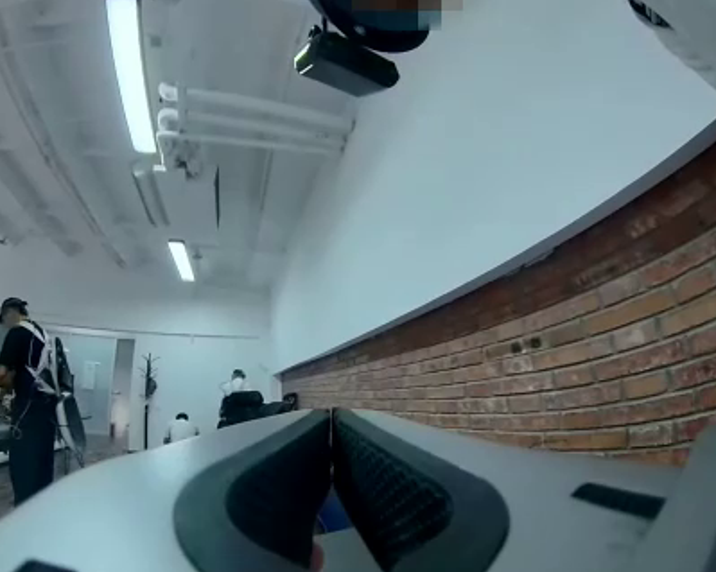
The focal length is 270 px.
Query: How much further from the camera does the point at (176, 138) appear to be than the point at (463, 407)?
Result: The range offset of the point at (176, 138) beyond the point at (463, 407) is 0.6 meters.
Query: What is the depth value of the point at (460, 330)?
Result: In camera coordinates, the point at (460, 330) has a depth of 1.1 meters.
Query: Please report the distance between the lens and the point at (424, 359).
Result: The z-distance from the camera to the point at (424, 359) is 1.3 meters.
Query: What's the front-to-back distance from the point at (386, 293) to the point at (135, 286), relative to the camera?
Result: The depth gap between the point at (386, 293) and the farther point at (135, 286) is 3.1 meters.
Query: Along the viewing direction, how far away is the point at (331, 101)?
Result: From the lens, the point at (331, 101) is about 2.1 meters away.
